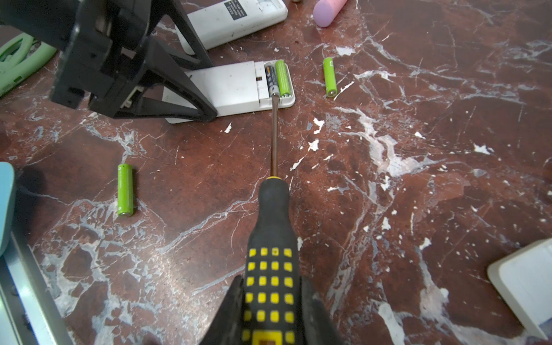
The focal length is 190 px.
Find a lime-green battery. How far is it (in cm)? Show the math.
Location: (125, 198)
Endpoints: (125, 164), (125, 216)
Size in pixels = 216 - 164 = 52 px
Actual size ≈ 4.4 cm
Depth = focal length · actual size / size in pixels = 190 · 4.4 / 52 = 16.1 cm
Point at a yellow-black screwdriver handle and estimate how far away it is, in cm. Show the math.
Location: (271, 286)
Endpoints: (246, 260), (298, 260)
Size in pixels = 298 - 246 = 52 px
Actual size ≈ 2.0 cm
Depth = focal length · actual size / size in pixels = 190 · 2.0 / 52 = 7.3 cm
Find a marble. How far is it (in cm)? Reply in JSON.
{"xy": [417, 162], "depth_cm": 16.6}
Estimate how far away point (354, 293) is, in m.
0.133
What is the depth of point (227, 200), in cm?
16.3
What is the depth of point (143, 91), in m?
0.135
